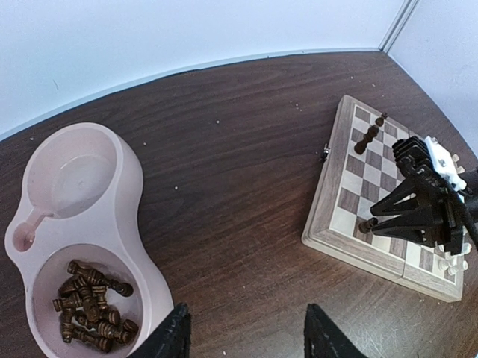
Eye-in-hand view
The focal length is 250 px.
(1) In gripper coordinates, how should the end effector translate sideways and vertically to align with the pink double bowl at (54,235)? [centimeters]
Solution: Left 19.6 centimeters, down 4.1 centimeters
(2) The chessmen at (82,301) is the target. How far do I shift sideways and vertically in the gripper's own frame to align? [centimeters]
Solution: Left 17.1 centimeters, down 10.6 centimeters
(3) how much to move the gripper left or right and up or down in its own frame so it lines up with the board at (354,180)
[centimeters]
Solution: Right 14.5 centimeters, down 3.9 centimeters
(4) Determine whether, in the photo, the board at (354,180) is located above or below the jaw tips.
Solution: Above
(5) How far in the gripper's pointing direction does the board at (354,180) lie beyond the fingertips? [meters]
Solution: 0.236 meters
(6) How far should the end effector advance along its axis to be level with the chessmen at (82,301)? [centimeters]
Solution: 7.1 centimeters
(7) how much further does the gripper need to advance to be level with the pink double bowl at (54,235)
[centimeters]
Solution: 9.7 centimeters
